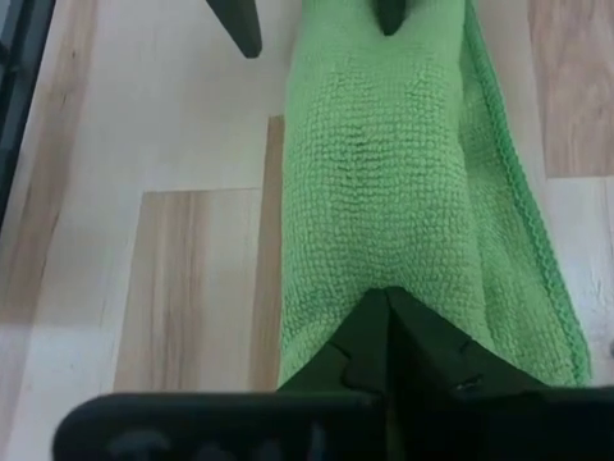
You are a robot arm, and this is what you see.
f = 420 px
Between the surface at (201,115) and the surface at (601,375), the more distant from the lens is the surface at (201,115).
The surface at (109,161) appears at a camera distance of 128 mm.
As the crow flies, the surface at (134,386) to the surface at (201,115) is 76 mm.
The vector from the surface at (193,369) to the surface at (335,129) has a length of 72 mm.
